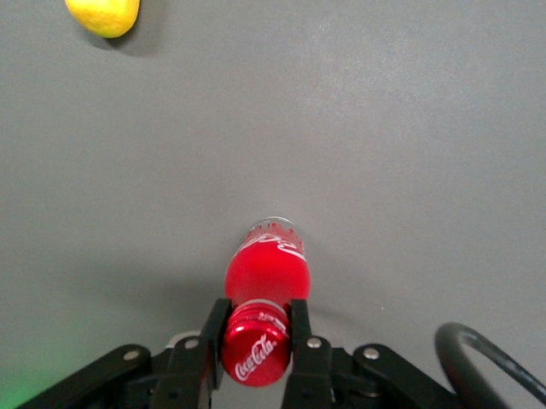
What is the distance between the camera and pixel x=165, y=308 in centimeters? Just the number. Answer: 30.7
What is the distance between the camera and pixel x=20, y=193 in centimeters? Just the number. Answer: 29.8
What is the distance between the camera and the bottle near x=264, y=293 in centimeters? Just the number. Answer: 15.6
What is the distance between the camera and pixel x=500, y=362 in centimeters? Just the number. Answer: 29.8
